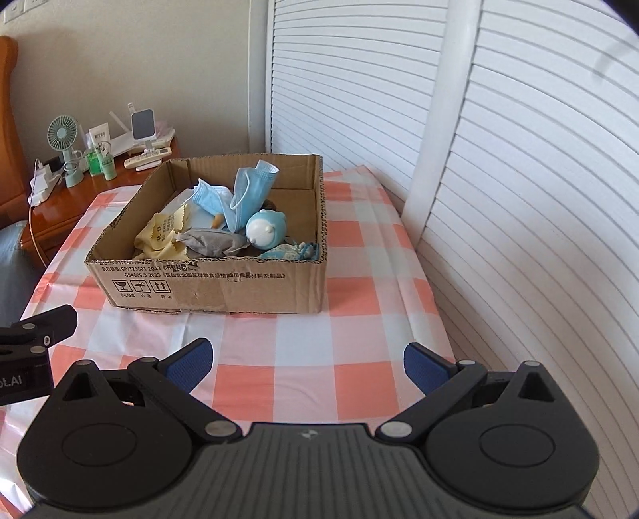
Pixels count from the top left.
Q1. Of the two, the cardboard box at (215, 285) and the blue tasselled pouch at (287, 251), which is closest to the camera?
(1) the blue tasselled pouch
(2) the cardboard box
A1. (2) the cardboard box

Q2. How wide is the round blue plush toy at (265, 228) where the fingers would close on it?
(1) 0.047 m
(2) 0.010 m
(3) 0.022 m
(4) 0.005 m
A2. (1) 0.047 m

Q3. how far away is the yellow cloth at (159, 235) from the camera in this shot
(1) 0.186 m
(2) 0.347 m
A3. (2) 0.347 m

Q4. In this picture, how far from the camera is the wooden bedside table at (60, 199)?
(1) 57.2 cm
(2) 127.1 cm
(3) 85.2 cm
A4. (1) 57.2 cm

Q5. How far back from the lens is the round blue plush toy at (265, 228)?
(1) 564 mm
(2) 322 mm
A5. (2) 322 mm

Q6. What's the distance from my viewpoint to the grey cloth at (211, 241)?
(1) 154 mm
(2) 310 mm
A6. (2) 310 mm

